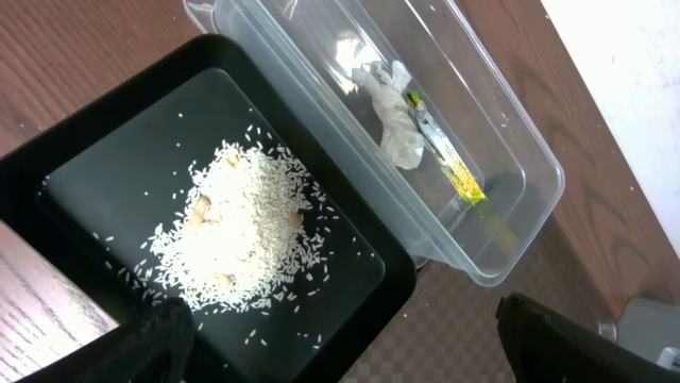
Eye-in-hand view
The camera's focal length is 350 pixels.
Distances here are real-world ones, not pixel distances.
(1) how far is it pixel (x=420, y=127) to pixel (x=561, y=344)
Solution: 26.1 cm
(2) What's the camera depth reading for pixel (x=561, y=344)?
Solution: 7.0 cm
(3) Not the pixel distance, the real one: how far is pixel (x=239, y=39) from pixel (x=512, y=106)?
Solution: 22.3 cm
